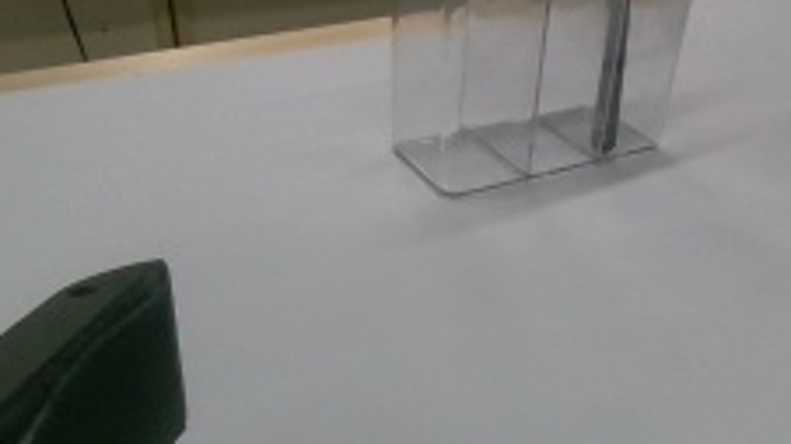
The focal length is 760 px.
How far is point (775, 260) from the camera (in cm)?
30.6
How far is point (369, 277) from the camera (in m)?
0.28
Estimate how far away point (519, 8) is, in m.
0.30
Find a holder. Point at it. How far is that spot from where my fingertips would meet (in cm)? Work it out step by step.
Where the fingertips would meet: at (514, 292), depth ~ 11.4 cm
Holder: at (516, 110), depth ~ 32.4 cm
Ahead = object depth - fingertip depth = 32.4 - 11.4 = 21.0 cm
Right of the fingertips ~ 1.9 cm
Down from the fingertips ~ -6.4 cm
Straight-line distance = sqrt(ahead**2 + right**2 + down**2) = sqrt(21.0**2 + 1.9**2 + (-6.4)**2) = 22.0 cm
